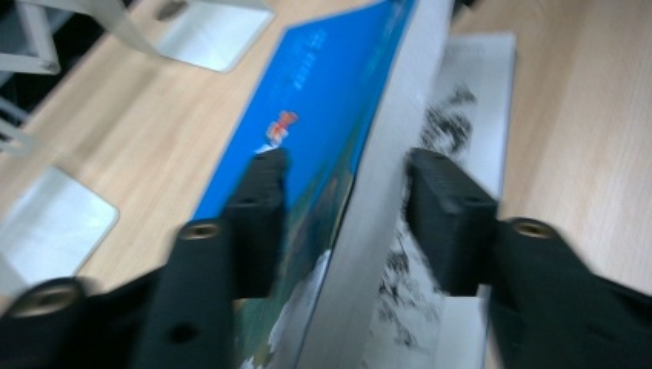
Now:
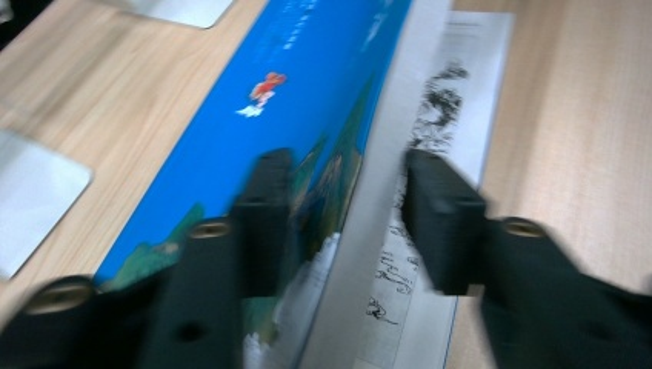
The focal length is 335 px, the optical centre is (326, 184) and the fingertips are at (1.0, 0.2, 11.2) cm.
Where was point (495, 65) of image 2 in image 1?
[503, 89]
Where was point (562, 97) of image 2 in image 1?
[575, 124]
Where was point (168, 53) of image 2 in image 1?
[190, 96]
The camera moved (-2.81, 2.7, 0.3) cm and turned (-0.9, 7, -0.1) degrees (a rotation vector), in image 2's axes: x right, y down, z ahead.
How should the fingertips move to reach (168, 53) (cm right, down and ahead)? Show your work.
In image 1: (190, 96)
Lens distortion: small
With the camera's turn undone = (190, 96) rotated by (0.9, -7, 0.1) degrees = (139, 85)
Disparity in y = 85 − 53 = 32 px
Pixels from centre = 85 − 184 = -99 px
Depth = (focal length × move down − pixels from centre × move ahead) ÷ disparity = (335 × 2.7 − (-99) × 0.3) ÷ 32 = (904.5 − (-29.7)) ÷ 32 = 934.2 ÷ 32 = 29.2 cm
Right of the camera ≈ -13.9 cm
Down from the camera ≈ -11.6 cm
From the fingertips = (right, down, depth) − fingertips = (-13.9, -11.6, 29.2) − (1.0, 0.2, 11.2) = (-14.9, -11.8, 18.0) cm
Between the fingers? no
